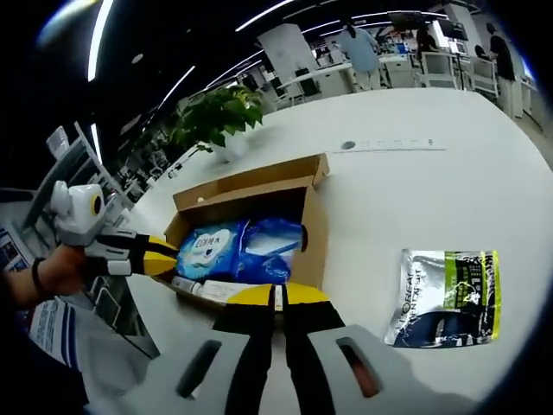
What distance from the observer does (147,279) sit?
15.02 inches

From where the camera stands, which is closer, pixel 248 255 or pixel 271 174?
pixel 248 255

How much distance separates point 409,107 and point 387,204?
0.464m

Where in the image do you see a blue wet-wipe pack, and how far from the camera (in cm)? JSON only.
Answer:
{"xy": [232, 246], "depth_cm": 26.5}

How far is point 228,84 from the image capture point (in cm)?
485.8

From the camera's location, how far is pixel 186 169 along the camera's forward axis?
1025 mm

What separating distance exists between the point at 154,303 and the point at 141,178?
5.780m

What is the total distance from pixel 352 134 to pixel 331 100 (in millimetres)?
465

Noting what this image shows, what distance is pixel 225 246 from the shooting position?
10.86 inches

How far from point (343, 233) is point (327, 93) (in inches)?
121.42

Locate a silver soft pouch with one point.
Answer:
(449, 294)

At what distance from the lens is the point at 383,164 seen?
0.309 metres

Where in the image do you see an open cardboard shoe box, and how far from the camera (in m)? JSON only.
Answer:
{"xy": [251, 185], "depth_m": 0.432}

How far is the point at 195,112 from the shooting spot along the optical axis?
0.507 m

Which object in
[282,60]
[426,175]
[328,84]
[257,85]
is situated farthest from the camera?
[257,85]

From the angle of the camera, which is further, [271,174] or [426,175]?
[271,174]

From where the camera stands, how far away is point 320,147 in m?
0.463

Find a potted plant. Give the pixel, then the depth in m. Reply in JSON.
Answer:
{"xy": [216, 112], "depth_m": 0.535}

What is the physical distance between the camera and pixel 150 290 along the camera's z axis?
0.342m

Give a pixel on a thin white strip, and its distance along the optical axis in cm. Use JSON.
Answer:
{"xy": [397, 142], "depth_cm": 33.5}

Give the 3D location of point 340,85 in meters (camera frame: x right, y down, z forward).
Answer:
(1.008, -1.908, 2.345)

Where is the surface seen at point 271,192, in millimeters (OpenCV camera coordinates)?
(-7, -16, 241)
